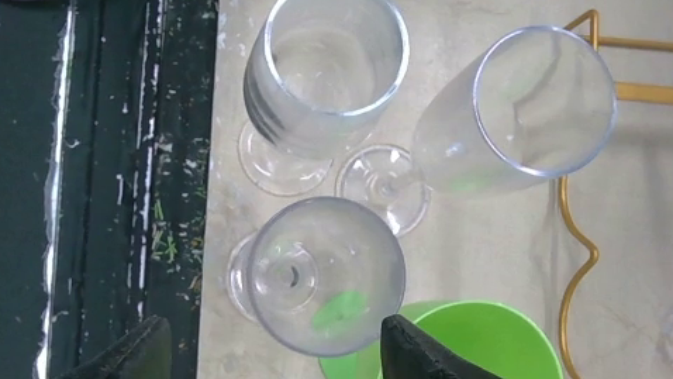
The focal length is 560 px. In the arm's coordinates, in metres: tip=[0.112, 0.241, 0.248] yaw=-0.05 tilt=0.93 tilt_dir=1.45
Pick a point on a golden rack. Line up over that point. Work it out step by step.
Golden rack: pixel (668, 96)
Spot straight below the gripper: (265, 316)
Gap right in the picture ≈ 0.285 m
Gap up in the picture ≈ 0.137 m
Picture right, in the arm's axes = (cos(yaw), sin(yaw)) = (cos(-0.05), sin(-0.05)) = (0.999, -0.050)
Picture up, in the arm's axes = (-sin(yaw), cos(yaw)) = (0.050, 0.999)
Move = gap right · picture right + gap up · picture up = 0.285 · (0.999, -0.050) + 0.137 · (0.050, 0.999) = (0.292, 0.123) m
Target = tip + move = (0.112, 0.241) + (0.292, 0.123) = (0.404, 0.364) m
Distance to move = √(0.292² + 0.123²) = 0.317 m
Lined up already (within 0.02 m)? 0.317 ≥ 0.02, so no
